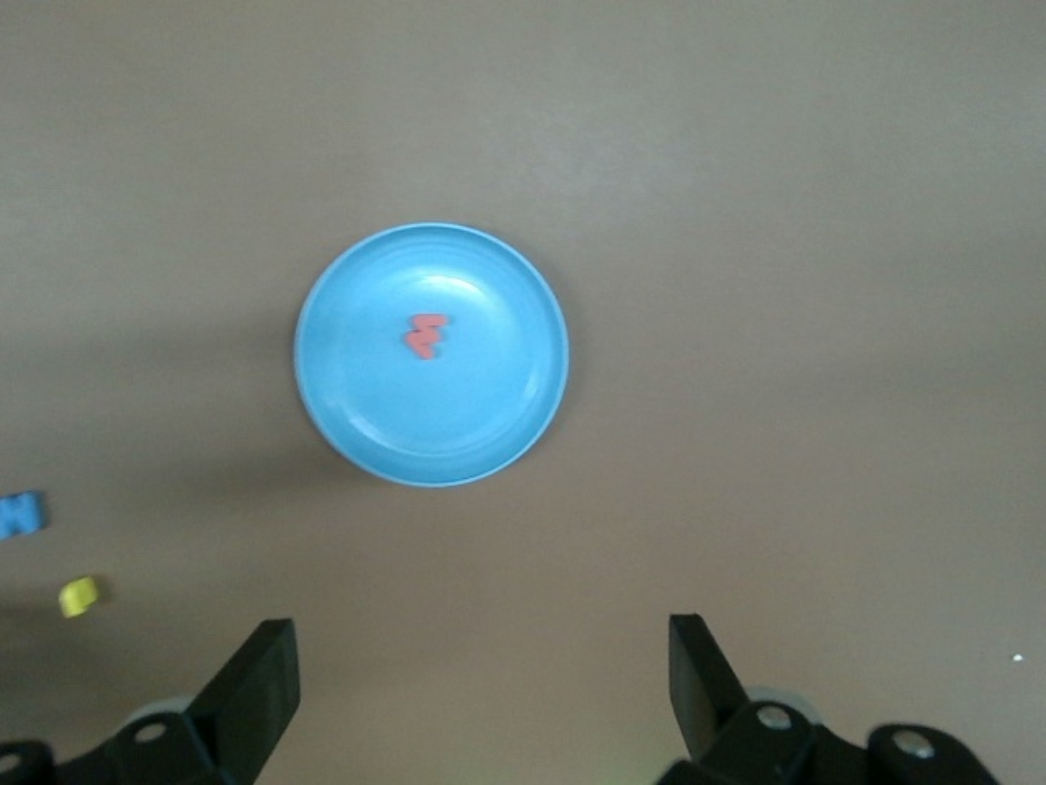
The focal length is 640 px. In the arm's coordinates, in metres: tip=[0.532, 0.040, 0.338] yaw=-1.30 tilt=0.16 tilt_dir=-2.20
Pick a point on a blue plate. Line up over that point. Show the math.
Blue plate: pixel (433, 355)
Spot straight below the gripper: (464, 370)
Offset right in the picture ~ -0.022 m
Offset up in the picture ~ 0.012 m
Picture right, in the arm's axes = (cos(yaw), sin(yaw)) = (cos(-1.30), sin(-1.30)) = (0.267, -0.964)
Picture up, in the arm's axes = (-sin(yaw), cos(yaw)) = (0.964, 0.267)
Move = offset right * picture right + offset up * picture up = -0.022 * (0.267, -0.964) + 0.012 * (0.964, 0.267) = (0.006, 0.024) m
Goal = tip + move = (0.532, 0.040) + (0.006, 0.024) = (0.538, 0.064) m
Length of the move = sqrt(0.006**2 + 0.024**2) = 0.025 m
Lined up already (within 0.02 m)? 0.025 >= 0.02, so no
